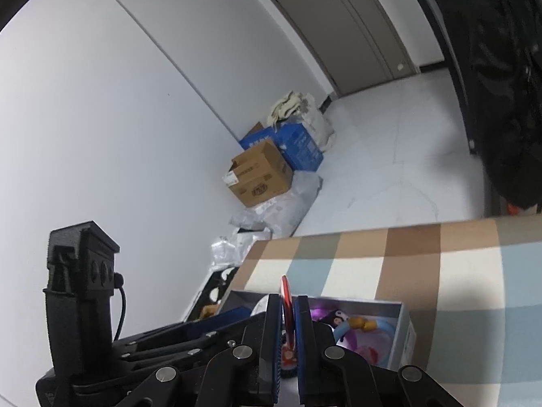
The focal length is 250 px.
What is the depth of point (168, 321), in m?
0.96
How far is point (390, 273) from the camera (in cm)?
23.6
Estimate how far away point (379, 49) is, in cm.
164.7
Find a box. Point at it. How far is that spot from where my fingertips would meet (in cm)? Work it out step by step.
Where the fingertips would meet: at (290, 306), depth ≈ 12.9 cm
Box: at (260, 174), depth ≈ 110.7 cm
Forward = object depth − fingertip depth = 110.7 − 12.9 = 97.8 cm
Right of the fingertips ≈ -12.8 cm
Down from the fingertips ≈ -32.2 cm
Straight-line distance = √(forward² + right² + down²) = √(97.8² + (-12.8)² + (-32.2)²) = 103.8 cm
